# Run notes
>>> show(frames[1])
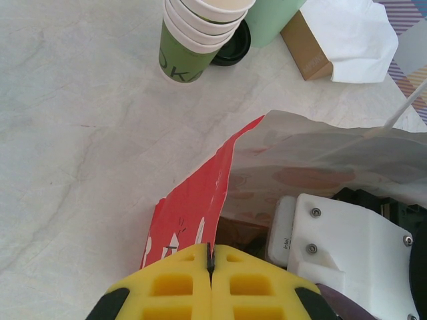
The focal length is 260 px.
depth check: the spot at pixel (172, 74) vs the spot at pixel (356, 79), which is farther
Probably the spot at pixel (356, 79).
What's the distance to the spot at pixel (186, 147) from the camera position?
I'd estimate 36.1 cm.
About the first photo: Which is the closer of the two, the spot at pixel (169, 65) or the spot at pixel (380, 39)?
The spot at pixel (169, 65) is in front.
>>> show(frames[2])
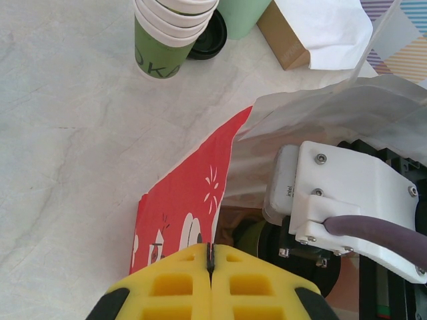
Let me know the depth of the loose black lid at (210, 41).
I'd say 41.0 cm.
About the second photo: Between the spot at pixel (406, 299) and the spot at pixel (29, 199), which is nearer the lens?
It's the spot at pixel (406, 299).
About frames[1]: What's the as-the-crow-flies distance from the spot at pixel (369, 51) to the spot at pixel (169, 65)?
37.8 cm
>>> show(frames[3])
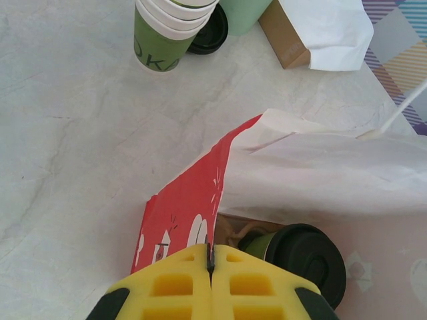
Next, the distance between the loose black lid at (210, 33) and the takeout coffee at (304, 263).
About 34.9 cm.
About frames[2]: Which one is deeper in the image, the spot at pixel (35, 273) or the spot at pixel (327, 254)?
It would be the spot at pixel (35, 273).
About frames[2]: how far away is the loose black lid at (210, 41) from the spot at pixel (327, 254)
Roughly 37.2 cm in a straight line.
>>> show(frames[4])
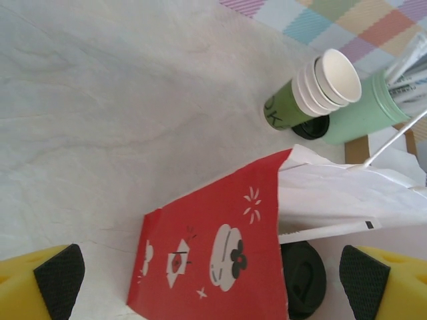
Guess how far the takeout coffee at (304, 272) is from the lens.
Approximately 28.7 cm.
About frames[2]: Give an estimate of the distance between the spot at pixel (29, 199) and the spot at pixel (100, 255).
Roughly 10.0 cm.
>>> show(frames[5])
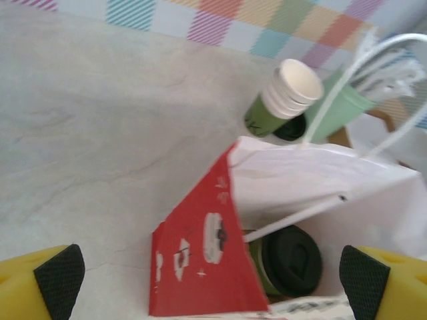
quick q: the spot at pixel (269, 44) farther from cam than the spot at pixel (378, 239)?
Yes.
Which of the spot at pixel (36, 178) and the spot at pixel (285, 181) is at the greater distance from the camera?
The spot at pixel (36, 178) lies farther out.
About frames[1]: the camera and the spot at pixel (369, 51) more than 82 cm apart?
No.
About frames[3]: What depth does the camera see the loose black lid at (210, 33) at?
The loose black lid at (210, 33) sits about 40.7 cm away.
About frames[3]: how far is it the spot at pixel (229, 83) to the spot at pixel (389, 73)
Looks like 46.1 cm.
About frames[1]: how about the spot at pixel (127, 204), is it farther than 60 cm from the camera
No.
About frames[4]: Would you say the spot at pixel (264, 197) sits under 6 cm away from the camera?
No.
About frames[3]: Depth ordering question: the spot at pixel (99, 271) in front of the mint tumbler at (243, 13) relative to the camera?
Yes.
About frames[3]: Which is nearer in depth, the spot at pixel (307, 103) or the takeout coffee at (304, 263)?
The takeout coffee at (304, 263) is nearer.
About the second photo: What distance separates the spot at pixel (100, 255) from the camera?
Around 29.3 cm.
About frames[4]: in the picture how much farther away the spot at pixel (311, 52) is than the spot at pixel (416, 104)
The spot at pixel (311, 52) is farther by 22.5 cm.
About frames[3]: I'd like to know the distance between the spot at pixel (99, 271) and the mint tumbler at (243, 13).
That's roughly 41.1 cm.
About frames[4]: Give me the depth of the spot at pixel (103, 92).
It's roughly 36.4 cm from the lens.
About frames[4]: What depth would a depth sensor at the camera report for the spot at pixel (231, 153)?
Depth: 44.3 cm.
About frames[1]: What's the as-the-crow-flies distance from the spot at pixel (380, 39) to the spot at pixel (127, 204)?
About 53.8 cm.
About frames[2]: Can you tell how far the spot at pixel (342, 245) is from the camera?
The depth is 10.6 cm.
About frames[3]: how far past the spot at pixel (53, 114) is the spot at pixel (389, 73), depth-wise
The gap is 31.9 cm.
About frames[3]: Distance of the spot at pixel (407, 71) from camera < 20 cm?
No.
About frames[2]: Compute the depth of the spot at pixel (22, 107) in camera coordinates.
Looks like 30.7 cm.
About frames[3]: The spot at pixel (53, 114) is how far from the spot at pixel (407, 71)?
approx 72.2 cm
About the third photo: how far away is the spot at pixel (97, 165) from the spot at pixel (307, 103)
They're about 37.0 cm apart.
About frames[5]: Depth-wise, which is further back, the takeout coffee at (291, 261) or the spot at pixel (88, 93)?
The spot at pixel (88, 93) sits farther back.
